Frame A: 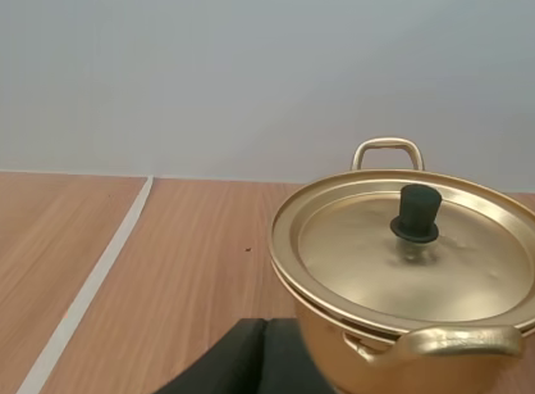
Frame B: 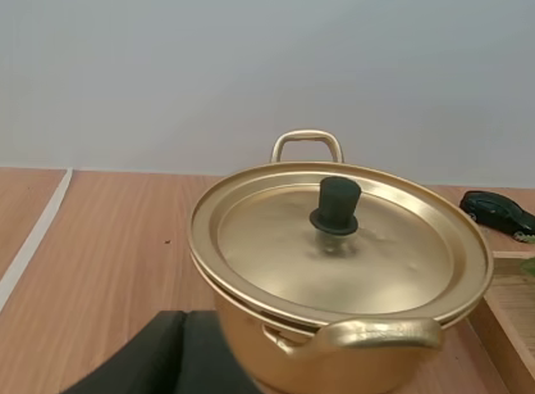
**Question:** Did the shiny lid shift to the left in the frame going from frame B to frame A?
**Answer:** no

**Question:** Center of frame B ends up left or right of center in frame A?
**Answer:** right

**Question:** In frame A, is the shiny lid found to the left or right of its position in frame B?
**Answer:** right

